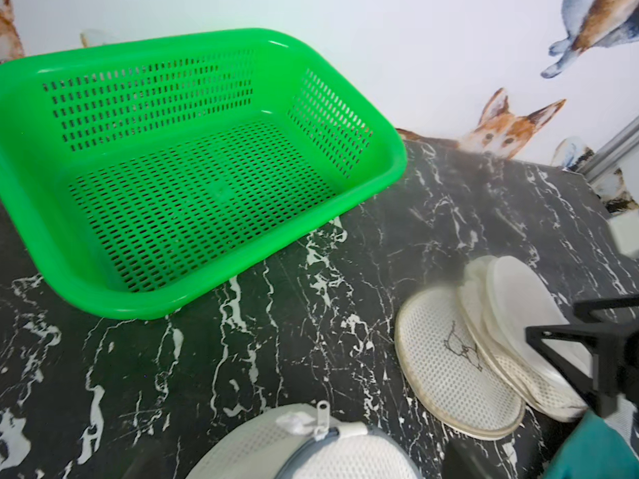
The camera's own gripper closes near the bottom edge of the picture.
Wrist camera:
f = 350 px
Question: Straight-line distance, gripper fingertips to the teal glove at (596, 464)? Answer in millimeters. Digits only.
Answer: 427

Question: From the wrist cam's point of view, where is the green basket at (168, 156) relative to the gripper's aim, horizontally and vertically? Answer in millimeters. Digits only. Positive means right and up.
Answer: (-166, 8)

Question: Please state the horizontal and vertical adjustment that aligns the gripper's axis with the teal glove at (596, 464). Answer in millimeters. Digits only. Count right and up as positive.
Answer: (303, -249)

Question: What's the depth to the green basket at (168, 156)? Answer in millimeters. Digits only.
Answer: 418

